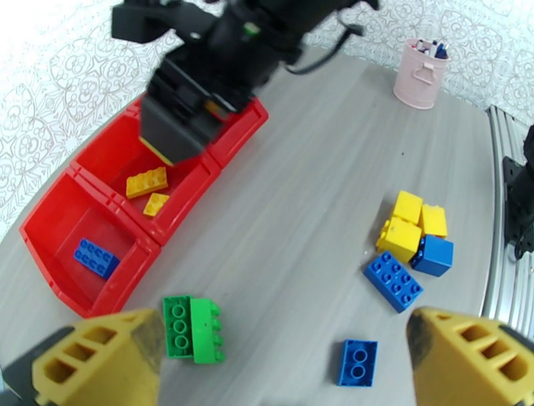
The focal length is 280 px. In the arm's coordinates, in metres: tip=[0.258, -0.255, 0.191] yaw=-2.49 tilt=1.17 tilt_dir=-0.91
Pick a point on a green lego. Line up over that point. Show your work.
Green lego: at (192, 329)
Going straight down, the gripper lands at: (284, 366)
Offset right in the picture ~ -0.088 m
Offset up in the picture ~ 0.031 m
Picture right, in the arm's axes = (cos(yaw), sin(yaw)) = (cos(-2.49), sin(-2.49)) = (-0.795, -0.606)
Picture up, in the arm's axes = (-sin(yaw), cos(yaw)) = (0.606, -0.795)
Move = offset right * picture right + offset up * picture up = -0.088 * (-0.795, -0.606) + 0.031 * (0.606, -0.795) = (0.089, 0.029) m
Target = tip + move = (0.258, -0.255) + (0.089, 0.029) = (0.347, -0.226) m
Distance to move = sqrt(0.089**2 + 0.029**2) = 0.094 m
Lined up to begin with (within 0.02 m)? 0.094 >= 0.02, so no
